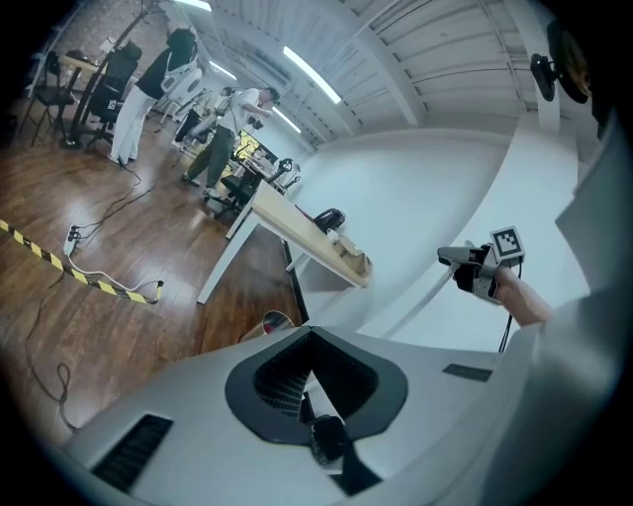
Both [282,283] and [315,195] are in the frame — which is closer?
[282,283]

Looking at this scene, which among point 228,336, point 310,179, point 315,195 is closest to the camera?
point 228,336

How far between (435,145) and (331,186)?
5.585 feet

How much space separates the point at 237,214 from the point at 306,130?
12.769 feet

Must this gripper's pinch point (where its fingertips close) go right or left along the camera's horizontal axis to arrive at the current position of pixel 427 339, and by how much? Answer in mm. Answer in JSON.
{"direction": "right", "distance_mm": 501}

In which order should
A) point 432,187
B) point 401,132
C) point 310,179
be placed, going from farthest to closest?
point 310,179 > point 401,132 > point 432,187

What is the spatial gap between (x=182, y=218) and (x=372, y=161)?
2582 millimetres

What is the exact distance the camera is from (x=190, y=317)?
0.683 m

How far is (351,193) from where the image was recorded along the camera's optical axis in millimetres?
1981

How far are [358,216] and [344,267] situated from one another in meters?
0.844

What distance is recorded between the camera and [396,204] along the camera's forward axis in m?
1.322

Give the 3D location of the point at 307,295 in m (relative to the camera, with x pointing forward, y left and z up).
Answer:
(1.583, 0.062, -0.509)

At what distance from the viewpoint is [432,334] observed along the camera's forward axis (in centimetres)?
49.8

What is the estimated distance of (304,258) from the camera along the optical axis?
197.4 centimetres

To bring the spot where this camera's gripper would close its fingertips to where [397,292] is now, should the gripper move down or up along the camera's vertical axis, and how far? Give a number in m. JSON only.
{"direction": "down", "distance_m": 0.252}

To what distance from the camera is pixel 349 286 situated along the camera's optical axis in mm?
1199

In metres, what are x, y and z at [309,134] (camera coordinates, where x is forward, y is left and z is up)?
(4.153, 0.117, 3.692)

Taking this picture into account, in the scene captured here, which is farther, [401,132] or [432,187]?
[401,132]

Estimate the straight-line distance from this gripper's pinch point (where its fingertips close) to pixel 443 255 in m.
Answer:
0.341

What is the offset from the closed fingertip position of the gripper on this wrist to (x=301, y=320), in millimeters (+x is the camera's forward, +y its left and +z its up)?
(1310, 125, -680)

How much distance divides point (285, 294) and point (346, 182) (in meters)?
1.894

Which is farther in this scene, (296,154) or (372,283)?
(296,154)

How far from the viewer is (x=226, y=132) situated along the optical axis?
1.347 meters

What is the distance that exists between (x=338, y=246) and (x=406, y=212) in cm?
69.0

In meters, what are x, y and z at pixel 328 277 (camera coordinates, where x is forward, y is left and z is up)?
(1.485, -0.163, -0.291)

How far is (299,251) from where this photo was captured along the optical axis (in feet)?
7.217

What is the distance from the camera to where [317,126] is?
12.610 feet
